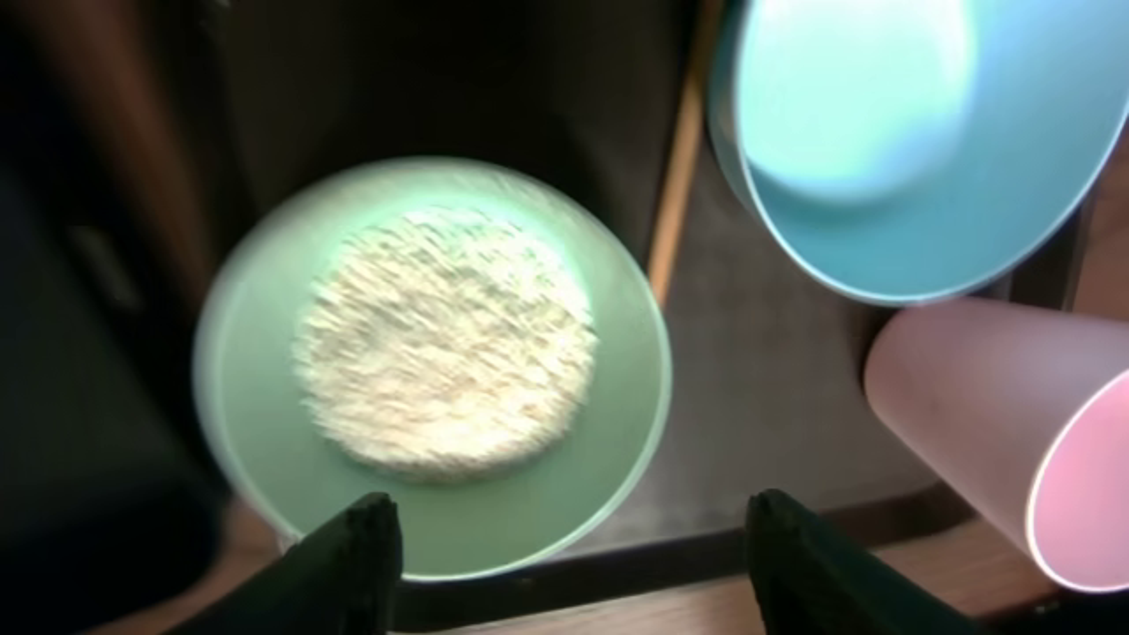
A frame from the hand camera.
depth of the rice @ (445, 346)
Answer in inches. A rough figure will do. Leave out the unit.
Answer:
8
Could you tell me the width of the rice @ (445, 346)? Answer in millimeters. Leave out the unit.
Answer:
92
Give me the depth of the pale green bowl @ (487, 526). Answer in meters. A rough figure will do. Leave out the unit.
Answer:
0.18
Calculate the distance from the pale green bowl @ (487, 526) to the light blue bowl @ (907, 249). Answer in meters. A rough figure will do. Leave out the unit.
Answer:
0.16
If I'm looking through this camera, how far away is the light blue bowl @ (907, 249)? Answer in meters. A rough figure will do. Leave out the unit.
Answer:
0.18
